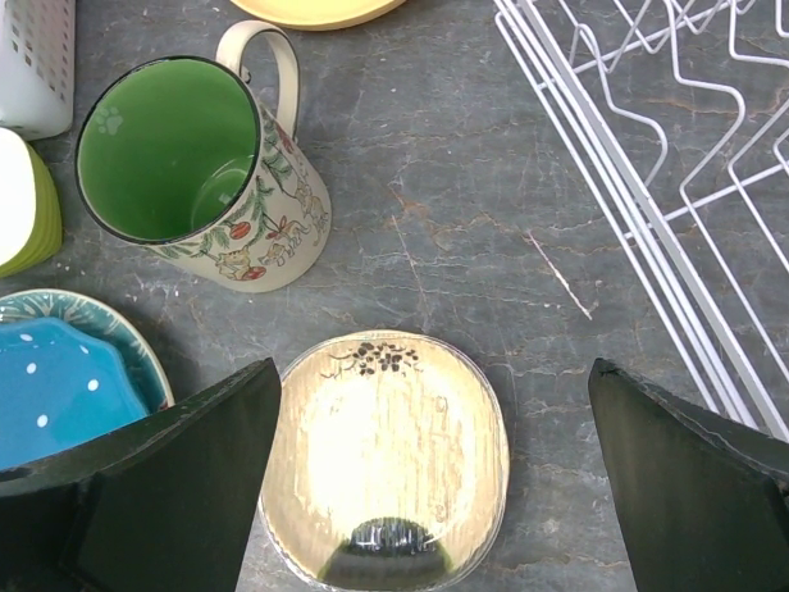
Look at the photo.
> From the gripper's fingertips, which is farther away: the blue white-dotted plate located at [24, 391] or the cream plate located at [387, 477]?
the blue white-dotted plate
> The mug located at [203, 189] left of the hand? Write 1 for yes and 0 for no.
1
> The rack located at [775, 144] doesn't move. Which way, right or left, does the mug need to travel in the image to reach it?
right
